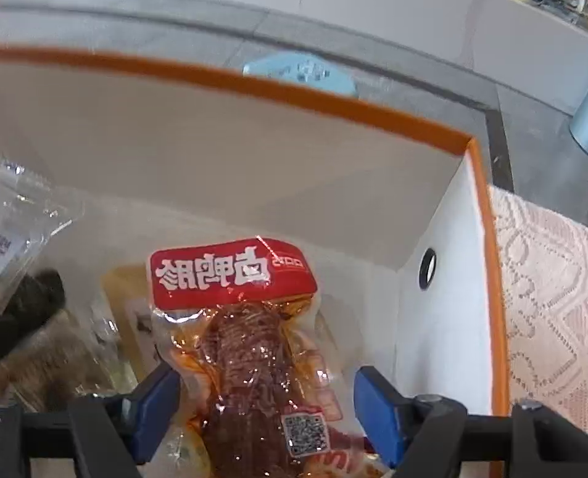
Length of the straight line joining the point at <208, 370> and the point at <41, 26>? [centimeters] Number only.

154.8

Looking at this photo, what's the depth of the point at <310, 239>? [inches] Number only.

10.9

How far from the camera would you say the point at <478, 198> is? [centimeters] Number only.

19.6

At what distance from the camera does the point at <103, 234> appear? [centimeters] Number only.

27.2

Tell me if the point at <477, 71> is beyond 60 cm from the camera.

Yes.

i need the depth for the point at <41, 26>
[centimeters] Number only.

123.6

